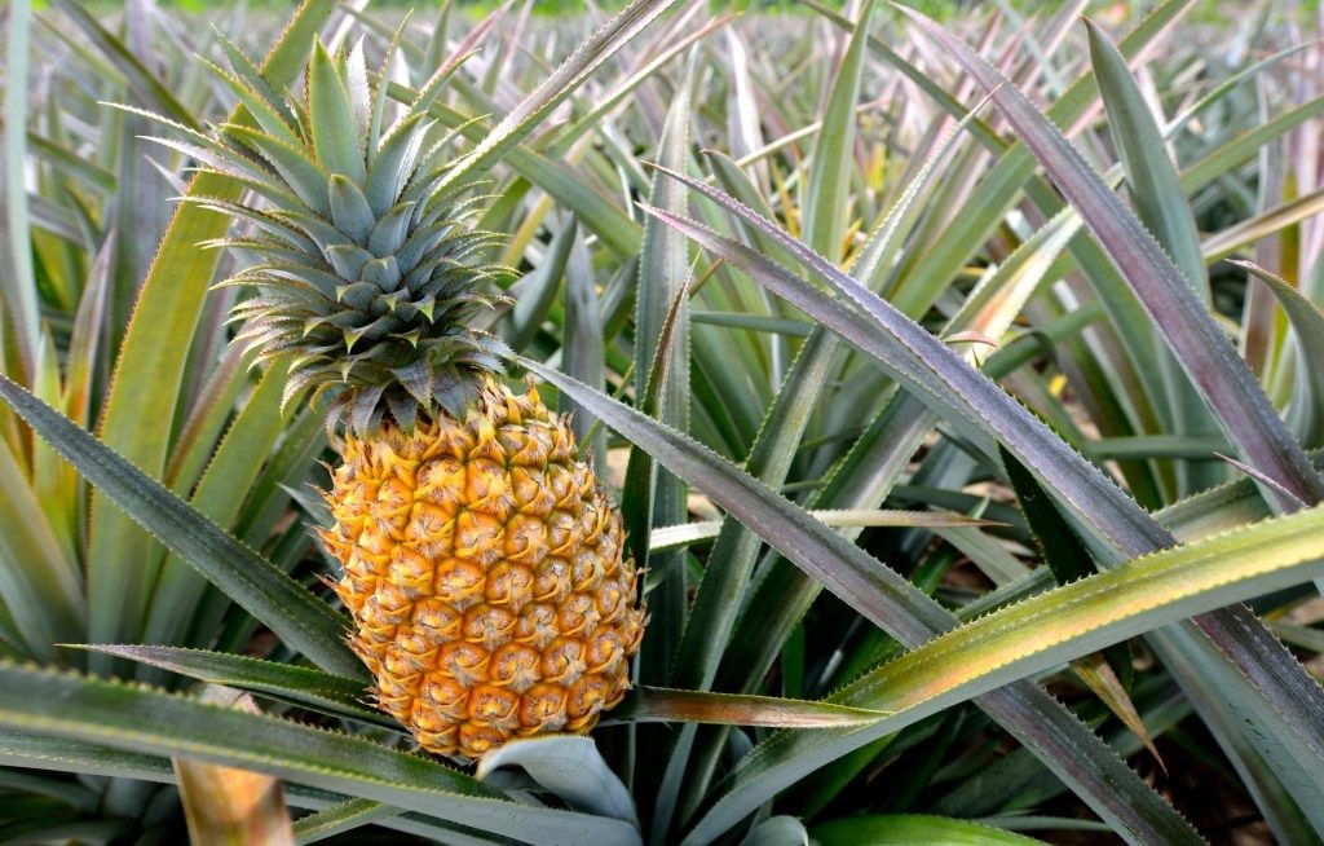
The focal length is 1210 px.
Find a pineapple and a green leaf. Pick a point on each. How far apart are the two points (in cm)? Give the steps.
Pineapple: pixel (420, 418), depth ~ 50.5 cm
Green leaf: pixel (1161, 221), depth ~ 69.6 cm
Offset in the image plane ~ 40.6 cm
Depth offset = 69.6 - 50.5 = 19.1 cm
Straight-line distance = sqrt(offset in the image plane**2 + depth offset**2) = sqrt(40.6**2 + 19.1**2) = 44.9 cm
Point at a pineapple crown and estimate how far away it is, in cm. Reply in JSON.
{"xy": [351, 239], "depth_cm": 48.8}
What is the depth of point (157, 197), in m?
0.839
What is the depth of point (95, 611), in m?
0.653
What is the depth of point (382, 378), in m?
0.493
